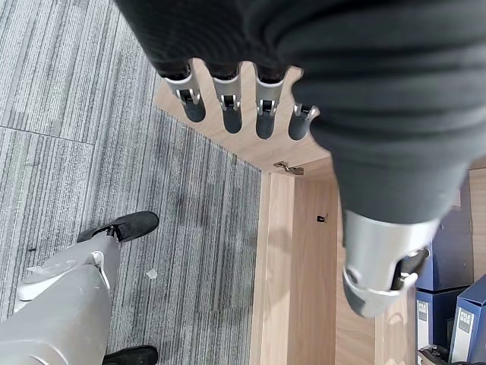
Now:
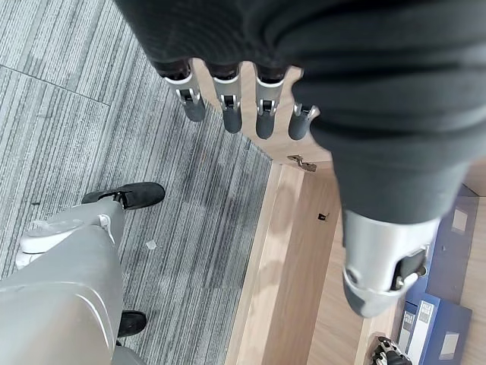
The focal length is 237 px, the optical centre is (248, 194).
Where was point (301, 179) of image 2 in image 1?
[293, 184]
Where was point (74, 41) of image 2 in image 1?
[53, 91]
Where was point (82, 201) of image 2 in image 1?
[77, 241]
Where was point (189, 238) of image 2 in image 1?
[190, 261]
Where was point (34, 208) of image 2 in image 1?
[31, 255]
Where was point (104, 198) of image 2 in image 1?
[97, 234]
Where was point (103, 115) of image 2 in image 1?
[89, 154]
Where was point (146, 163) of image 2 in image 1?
[137, 193]
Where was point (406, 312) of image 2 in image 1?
[418, 302]
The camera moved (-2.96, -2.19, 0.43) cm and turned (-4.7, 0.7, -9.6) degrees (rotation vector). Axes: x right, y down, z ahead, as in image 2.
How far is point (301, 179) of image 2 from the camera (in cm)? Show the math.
In image 1: (293, 184)
Lens distortion: small
Corrected for the turn = (293, 184) rotated by (4.7, -0.7, 9.6) degrees = (293, 172)
Parallax in x = 293 - 301 = -8 px, too small to triangulate
Depth by eye: about 80.6 cm
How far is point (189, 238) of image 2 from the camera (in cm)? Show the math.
In image 1: (190, 261)
Lens distortion: small
Corrected for the turn = (190, 261) rotated by (4.7, -0.7, 9.6) degrees = (179, 230)
Parallax in x = 179 - 189 = -10 px
Pixels from centre = 179 - 248 = -69 px
Depth = (focal length * move right - pixels from centre * move ahead) / parallax = (237 * (-2.96) - (-69) * 0.43) / (-10) = (-701.52 - (-29.67)) / (-10) = -671.85 / (-10) = 67.2 cm
